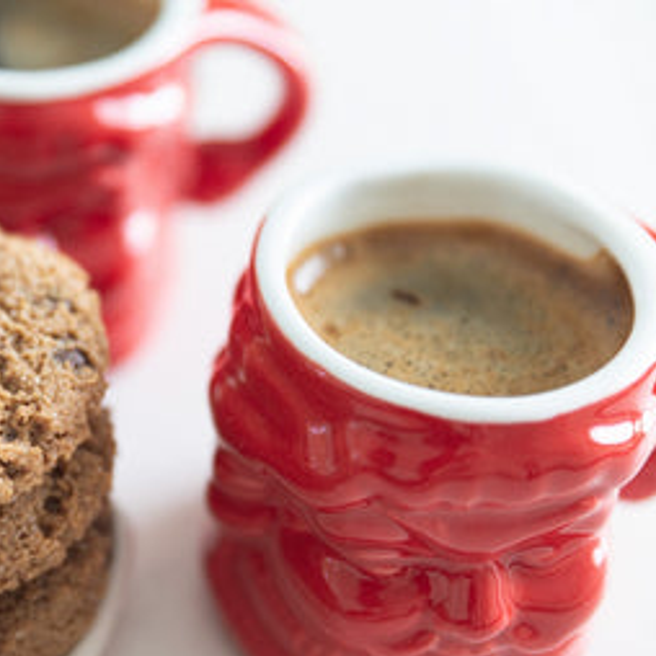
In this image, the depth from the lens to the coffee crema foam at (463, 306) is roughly 13.6 inches.
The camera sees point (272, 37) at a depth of 15.3 inches.
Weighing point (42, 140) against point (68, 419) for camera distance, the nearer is point (68, 419).
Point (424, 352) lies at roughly 13.2 inches from the camera.
